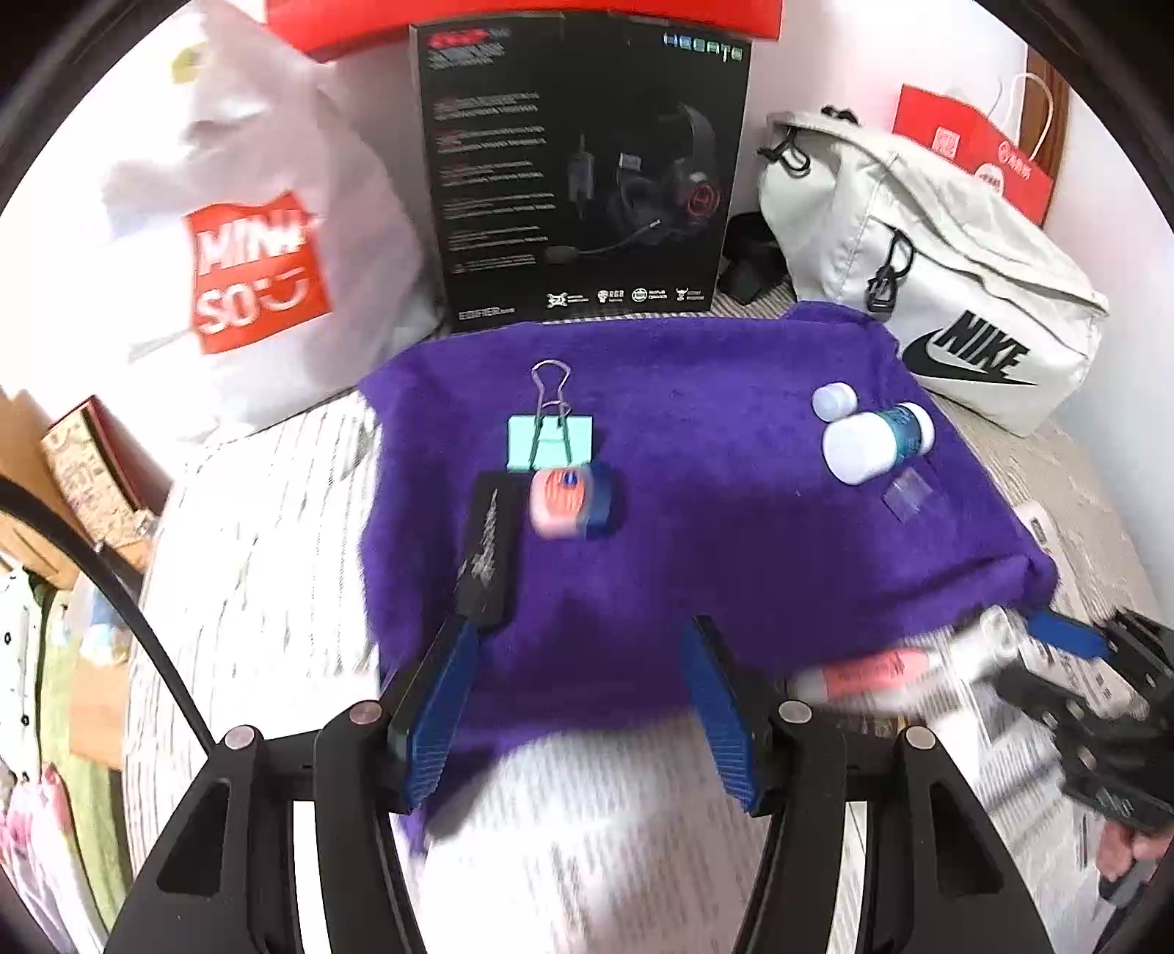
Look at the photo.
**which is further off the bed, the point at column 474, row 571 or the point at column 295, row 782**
the point at column 295, row 782

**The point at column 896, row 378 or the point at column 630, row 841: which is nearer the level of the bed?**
the point at column 630, row 841

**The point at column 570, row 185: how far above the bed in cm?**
approximately 10.9cm

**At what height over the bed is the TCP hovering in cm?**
approximately 5.2cm

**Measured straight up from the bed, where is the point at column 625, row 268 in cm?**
approximately 4.3cm

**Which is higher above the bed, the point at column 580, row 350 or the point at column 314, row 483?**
the point at column 580, row 350

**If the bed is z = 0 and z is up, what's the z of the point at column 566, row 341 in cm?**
approximately 3.2cm

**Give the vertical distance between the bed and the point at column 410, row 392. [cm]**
approximately 3.5cm

